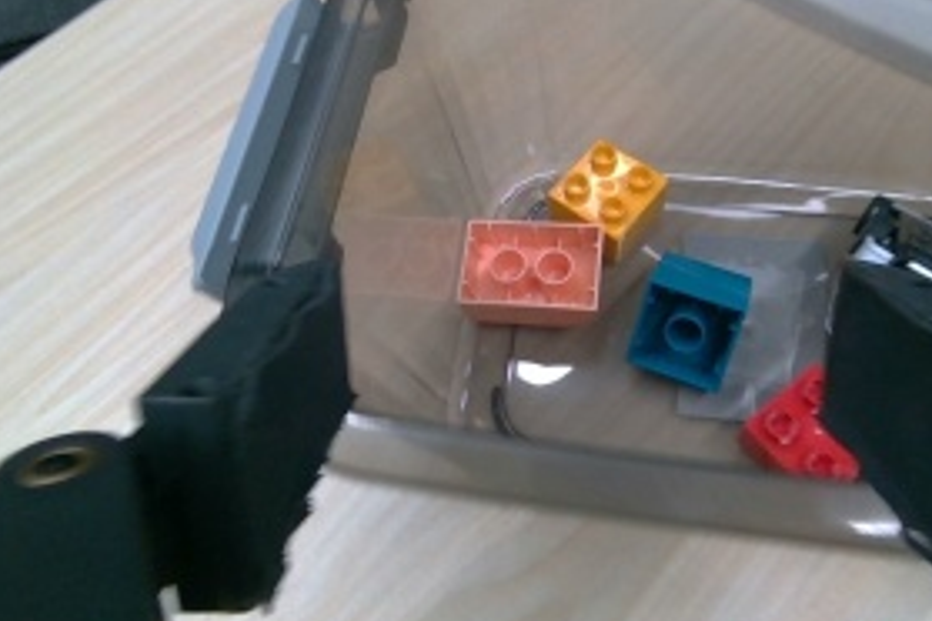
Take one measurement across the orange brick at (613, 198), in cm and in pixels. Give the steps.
True size ~ 3.4 cm
Edge pixels: (576, 164), (645, 228)
Size in the image = sqrt((645 - 576)**2 + (228 - 164)**2) = 94 px
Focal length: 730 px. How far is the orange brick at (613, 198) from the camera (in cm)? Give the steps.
Distance from the camera = focal length * true size / size in the image = 730 * 3.4 / 94 = 26.4 cm
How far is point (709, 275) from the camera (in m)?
0.234
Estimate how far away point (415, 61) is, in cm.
20.7
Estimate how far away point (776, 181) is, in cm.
28.4
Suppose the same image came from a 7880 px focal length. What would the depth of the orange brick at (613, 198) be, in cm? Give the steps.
Distance from the camera = focal length * true size / size in the image = 7880 * 3.4 / 94 = 285.0 cm
